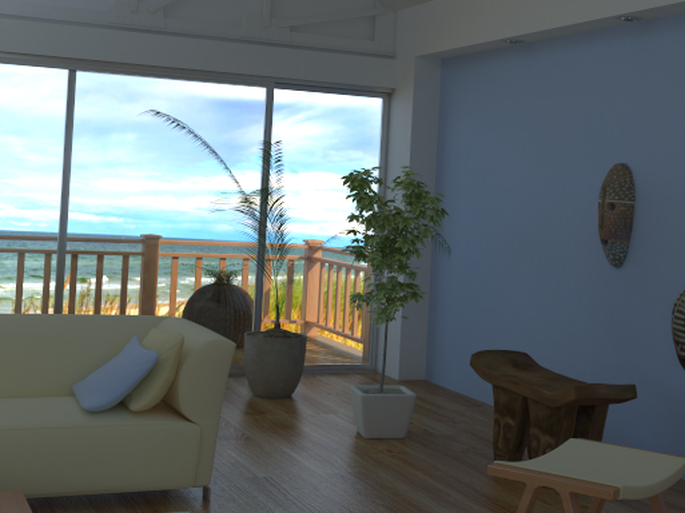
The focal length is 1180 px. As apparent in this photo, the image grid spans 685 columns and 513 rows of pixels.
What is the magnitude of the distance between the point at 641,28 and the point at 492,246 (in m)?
1.91

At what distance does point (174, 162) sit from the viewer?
7.83 metres

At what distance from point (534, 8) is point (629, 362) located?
2.03 m

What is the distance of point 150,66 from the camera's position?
770 centimetres

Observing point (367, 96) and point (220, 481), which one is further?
point (367, 96)

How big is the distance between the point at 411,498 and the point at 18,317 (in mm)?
1862

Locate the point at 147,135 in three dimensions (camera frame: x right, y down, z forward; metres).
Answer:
(-1.25, -0.78, 7.76)

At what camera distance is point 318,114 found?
26.9ft

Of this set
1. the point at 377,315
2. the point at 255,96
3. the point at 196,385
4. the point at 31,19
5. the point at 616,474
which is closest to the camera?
the point at 616,474

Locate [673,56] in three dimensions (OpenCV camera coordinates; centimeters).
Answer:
(161, -97, 559)

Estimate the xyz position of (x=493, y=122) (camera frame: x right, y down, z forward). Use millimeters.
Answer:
(941, -837, 7318)

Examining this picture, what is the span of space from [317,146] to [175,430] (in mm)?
3803

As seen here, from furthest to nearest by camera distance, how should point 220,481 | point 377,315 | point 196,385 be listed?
point 377,315, point 220,481, point 196,385

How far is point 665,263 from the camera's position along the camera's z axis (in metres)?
5.63

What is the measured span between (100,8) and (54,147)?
0.93 m

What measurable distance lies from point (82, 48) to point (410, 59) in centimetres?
216

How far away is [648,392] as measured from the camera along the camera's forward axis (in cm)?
575

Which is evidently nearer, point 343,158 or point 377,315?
point 377,315

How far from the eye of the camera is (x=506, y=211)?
713cm

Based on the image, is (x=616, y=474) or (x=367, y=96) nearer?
(x=616, y=474)

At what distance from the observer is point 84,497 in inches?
191

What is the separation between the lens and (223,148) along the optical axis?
7.94m

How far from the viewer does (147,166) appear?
7.77 metres
